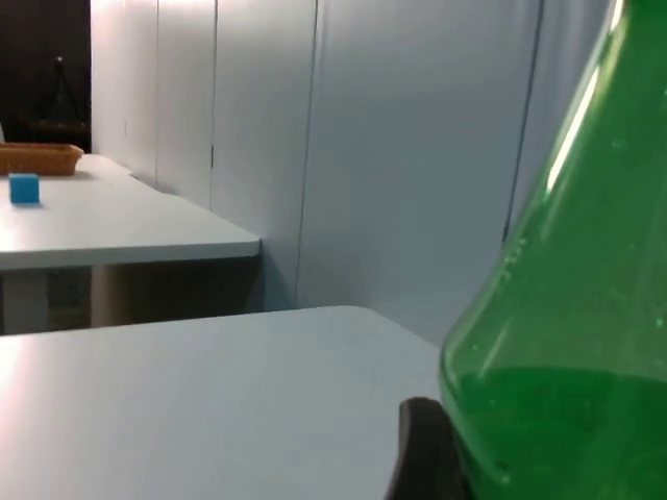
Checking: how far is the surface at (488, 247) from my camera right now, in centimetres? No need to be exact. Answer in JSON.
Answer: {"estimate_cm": 58}
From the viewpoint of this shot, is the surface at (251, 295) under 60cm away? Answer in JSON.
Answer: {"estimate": false}
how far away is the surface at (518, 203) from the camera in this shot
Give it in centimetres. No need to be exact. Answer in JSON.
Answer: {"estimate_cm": 55}
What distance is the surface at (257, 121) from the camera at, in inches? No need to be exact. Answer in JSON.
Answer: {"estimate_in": 39}
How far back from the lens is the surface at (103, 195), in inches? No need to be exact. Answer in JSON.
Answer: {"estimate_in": 53}
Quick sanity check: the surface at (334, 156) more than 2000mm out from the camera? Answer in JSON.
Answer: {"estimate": false}
